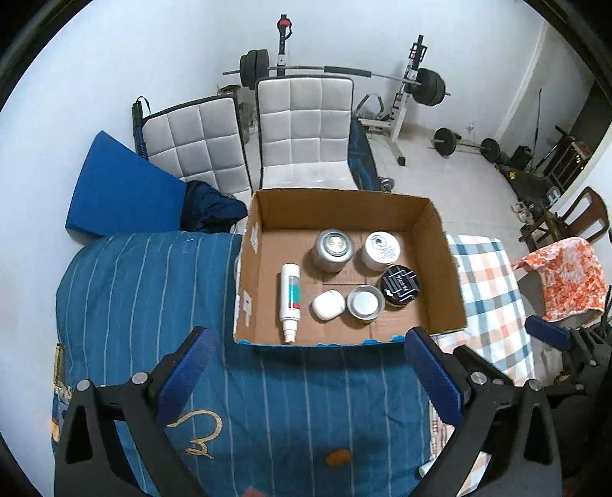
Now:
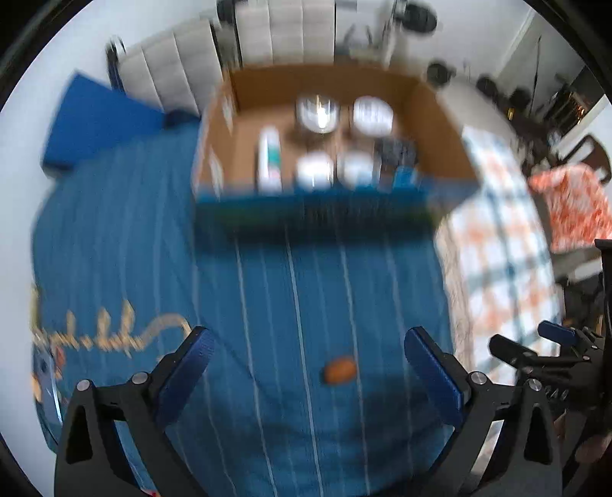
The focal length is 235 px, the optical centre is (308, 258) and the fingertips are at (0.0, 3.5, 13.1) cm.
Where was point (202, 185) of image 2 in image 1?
[239, 331]
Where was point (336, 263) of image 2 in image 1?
[341, 381]
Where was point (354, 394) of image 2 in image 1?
[348, 474]
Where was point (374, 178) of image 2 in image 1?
[378, 314]
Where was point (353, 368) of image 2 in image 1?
[349, 456]
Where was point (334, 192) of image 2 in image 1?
[343, 343]
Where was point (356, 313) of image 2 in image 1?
[353, 419]
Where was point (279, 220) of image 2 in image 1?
[299, 351]
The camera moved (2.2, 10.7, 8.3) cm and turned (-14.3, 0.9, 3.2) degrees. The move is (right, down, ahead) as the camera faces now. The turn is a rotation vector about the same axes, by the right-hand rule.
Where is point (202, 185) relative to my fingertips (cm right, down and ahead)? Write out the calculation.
Match in image 1: (239, 331)
Lens distortion: too large to triangulate
Depth by eye ≈ 24.2 cm
Right of the camera ≈ -12.2 cm
Down from the camera ≈ -8.4 cm
From the fingertips = (right, down, depth) - fingertips = (-12.2, -8.4, 24.2) - (0.0, 3.5, 13.1) = (-12.2, -11.9, 11.1) cm
Is that point where the fingertips would close? no
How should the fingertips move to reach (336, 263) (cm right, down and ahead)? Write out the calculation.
Match in image 1: (341, 381)
Lens distortion: too large to triangulate
Depth by eye ≈ 31.5 cm
Right of the camera = (x - centre x) × depth / focal length = (336 - 308) × 31.5 / 235 = 3.8 cm
Down from the camera = (y - centre y) × depth / focal length = (263 - 258) × 31.5 / 235 = 0.7 cm
From the fingertips = (right, down, depth) - fingertips = (3.8, 0.7, 31.5) - (0.0, 3.5, 13.1) = (3.8, -2.8, 18.4) cm
Is that point where the fingertips would close? no
